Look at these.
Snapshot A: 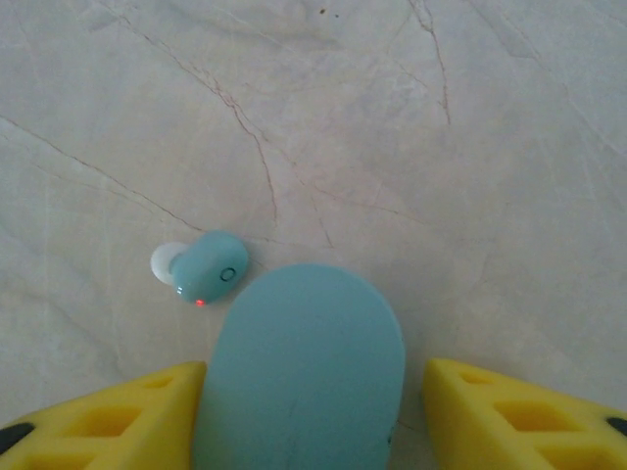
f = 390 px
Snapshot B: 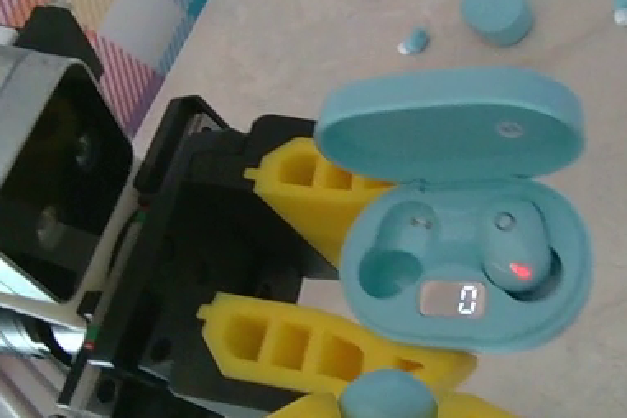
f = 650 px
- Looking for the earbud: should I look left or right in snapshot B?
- Right.
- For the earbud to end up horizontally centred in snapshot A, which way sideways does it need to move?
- Right.
